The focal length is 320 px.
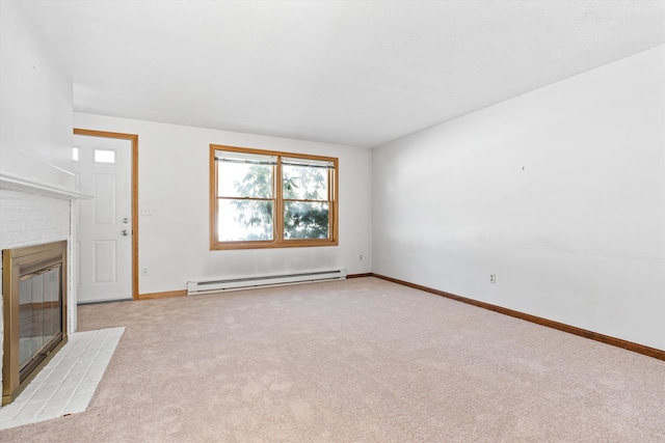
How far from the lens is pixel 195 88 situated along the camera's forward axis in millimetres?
3287

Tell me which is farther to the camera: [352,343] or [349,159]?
[349,159]

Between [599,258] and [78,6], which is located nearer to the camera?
[78,6]

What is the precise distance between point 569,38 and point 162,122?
4.59 metres

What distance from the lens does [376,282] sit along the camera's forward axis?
5.43 meters

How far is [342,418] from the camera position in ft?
5.61

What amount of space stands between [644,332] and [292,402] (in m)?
2.82

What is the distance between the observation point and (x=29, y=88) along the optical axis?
222 centimetres

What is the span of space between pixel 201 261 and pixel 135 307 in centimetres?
102

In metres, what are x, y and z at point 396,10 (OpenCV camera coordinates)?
(0.41, -1.35, 2.06)

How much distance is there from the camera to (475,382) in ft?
6.84

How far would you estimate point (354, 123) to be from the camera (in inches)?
178

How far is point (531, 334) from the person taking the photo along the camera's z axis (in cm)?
299

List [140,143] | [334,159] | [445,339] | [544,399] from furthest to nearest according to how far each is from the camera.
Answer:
1. [334,159]
2. [140,143]
3. [445,339]
4. [544,399]

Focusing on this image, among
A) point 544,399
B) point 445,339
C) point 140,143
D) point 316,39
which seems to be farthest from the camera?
point 140,143

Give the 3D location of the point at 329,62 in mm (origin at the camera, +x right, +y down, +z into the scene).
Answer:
(-22, -1361, 2746)

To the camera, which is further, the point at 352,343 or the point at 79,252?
the point at 79,252

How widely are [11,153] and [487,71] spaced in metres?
3.59

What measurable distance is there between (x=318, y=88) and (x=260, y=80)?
1.93 feet

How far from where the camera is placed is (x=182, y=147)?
15.0 feet

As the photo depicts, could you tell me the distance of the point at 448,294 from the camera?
4.39 meters

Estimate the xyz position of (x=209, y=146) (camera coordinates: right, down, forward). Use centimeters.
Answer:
(-183, -111, 476)

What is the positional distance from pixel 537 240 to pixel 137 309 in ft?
14.9
